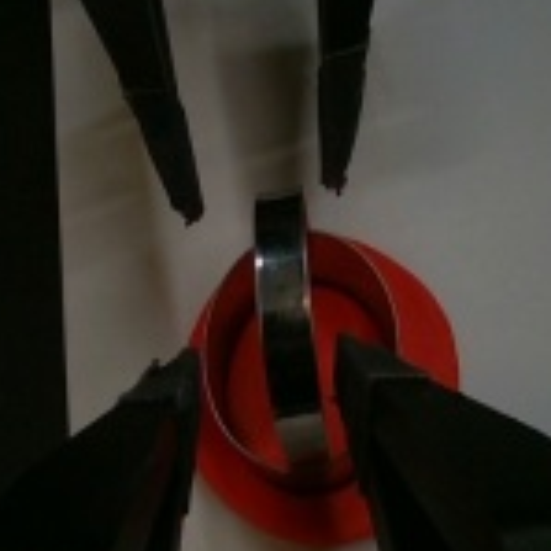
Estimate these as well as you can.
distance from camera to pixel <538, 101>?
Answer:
21 centimeters
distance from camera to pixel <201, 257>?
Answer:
21 centimeters
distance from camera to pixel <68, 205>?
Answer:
22 centimeters
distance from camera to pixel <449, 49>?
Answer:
22 centimeters
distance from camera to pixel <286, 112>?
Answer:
22 centimeters
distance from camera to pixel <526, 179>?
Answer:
20 centimeters
